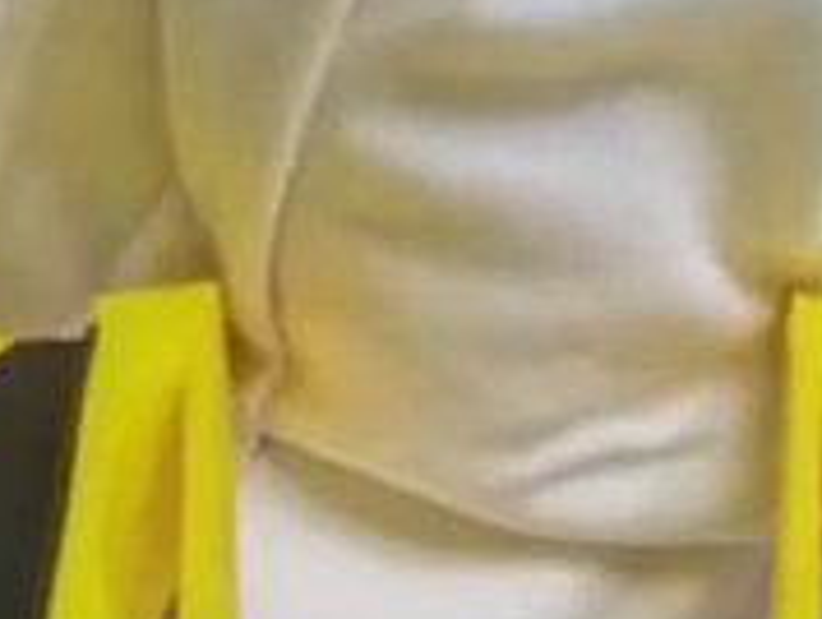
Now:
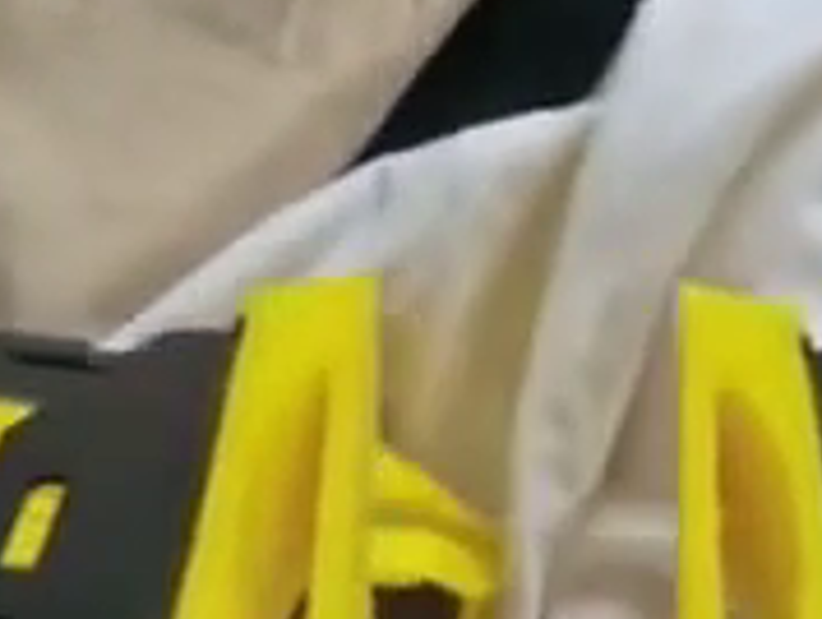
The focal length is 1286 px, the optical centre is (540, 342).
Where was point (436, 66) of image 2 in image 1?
out of view
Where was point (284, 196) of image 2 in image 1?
out of view
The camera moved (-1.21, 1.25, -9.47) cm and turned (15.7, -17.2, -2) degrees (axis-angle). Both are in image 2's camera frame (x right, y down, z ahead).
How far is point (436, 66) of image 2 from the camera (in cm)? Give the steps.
Same point in image 1: out of view, so can't triangulate
Depth by eye ~ 33.2 cm
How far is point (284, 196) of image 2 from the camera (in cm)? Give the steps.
Same point in image 1: out of view, so can't triangulate
Depth by eye ~ 30.5 cm
